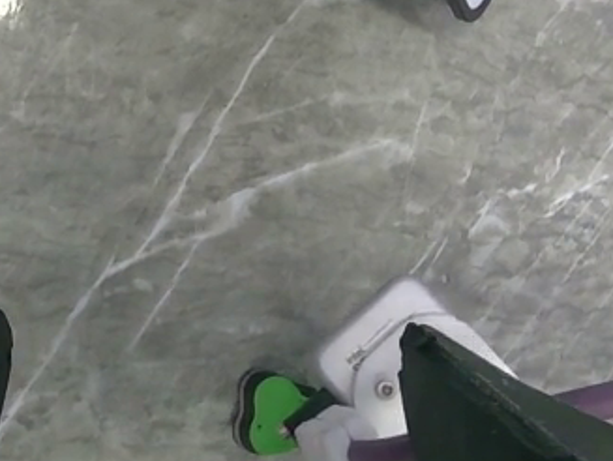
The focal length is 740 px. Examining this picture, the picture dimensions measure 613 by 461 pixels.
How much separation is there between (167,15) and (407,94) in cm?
12.0

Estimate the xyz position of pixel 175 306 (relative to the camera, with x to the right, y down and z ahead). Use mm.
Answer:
(-60, 34, 327)

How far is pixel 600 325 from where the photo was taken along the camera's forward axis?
0.439 m

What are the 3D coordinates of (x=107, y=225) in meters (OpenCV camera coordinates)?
(-0.085, -0.002, 0.307)

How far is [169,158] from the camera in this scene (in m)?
0.313

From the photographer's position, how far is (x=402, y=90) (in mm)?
353

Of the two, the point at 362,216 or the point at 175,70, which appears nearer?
the point at 175,70

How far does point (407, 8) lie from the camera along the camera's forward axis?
1.135ft

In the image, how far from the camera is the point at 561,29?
384 millimetres

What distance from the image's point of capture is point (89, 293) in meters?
0.309

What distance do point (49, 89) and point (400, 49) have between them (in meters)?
0.161

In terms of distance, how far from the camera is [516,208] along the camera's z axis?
39.6 centimetres

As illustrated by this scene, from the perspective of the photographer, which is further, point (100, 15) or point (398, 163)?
point (398, 163)

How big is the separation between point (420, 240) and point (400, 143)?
51 mm

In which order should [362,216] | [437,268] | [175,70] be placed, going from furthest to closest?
[437,268], [362,216], [175,70]

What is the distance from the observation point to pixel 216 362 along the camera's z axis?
1.121 feet

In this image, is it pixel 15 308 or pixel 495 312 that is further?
pixel 495 312

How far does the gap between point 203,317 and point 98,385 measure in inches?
2.21

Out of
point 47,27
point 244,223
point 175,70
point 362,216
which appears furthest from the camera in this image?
point 362,216

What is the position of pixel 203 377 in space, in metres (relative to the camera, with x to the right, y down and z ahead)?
(-0.049, 0.069, 0.341)

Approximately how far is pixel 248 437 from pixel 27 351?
0.107 metres

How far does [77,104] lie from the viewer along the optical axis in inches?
11.50

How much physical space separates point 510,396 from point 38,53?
0.791ft
